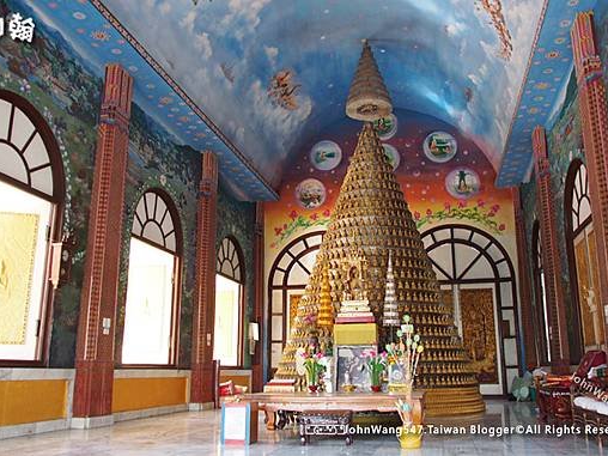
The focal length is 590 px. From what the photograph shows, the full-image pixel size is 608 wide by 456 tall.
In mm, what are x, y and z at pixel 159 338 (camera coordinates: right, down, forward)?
(-2889, 2206, 11872)

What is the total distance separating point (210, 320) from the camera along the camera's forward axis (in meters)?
12.8

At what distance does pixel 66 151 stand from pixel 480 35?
7926mm

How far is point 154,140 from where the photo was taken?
1154 centimetres

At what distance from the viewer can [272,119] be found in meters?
15.1

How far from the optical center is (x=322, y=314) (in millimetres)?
10059

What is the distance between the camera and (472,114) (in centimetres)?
1471

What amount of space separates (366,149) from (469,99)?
372 centimetres

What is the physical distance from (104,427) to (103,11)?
5.86 meters

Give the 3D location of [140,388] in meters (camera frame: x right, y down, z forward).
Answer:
(-2.83, 2.78, 10.27)

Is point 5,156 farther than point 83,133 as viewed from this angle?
No

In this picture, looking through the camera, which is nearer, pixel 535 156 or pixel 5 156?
pixel 5 156

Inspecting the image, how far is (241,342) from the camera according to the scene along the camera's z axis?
15871 millimetres

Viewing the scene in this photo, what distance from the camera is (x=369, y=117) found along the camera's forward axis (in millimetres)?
12408

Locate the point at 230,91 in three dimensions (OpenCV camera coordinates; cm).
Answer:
(-159, -294, 1280)

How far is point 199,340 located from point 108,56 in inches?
234

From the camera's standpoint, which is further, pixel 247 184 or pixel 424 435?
pixel 247 184

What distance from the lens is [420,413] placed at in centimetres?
645

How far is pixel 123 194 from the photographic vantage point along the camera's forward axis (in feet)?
31.7

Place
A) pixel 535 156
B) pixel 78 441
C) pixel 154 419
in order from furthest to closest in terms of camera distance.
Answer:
pixel 535 156, pixel 154 419, pixel 78 441

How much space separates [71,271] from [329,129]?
10614 mm

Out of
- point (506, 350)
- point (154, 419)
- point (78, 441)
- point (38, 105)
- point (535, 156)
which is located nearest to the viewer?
point (78, 441)

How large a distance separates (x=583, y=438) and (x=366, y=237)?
16.3 feet
